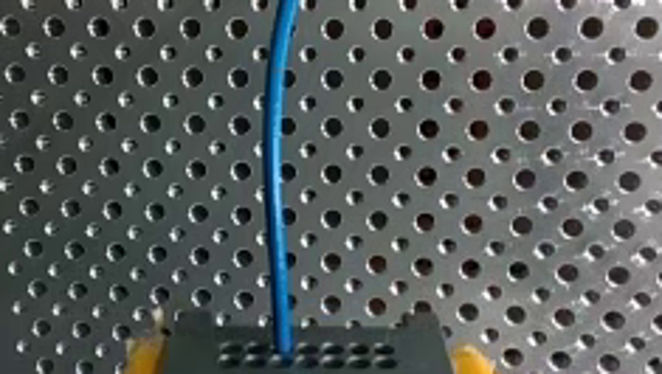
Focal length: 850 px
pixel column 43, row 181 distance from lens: 38 centimeters
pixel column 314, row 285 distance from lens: 38 centimeters
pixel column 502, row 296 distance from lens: 37 centimeters
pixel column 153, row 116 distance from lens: 37 centimeters
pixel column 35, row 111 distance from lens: 37 centimeters
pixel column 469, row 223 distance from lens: 37 centimeters
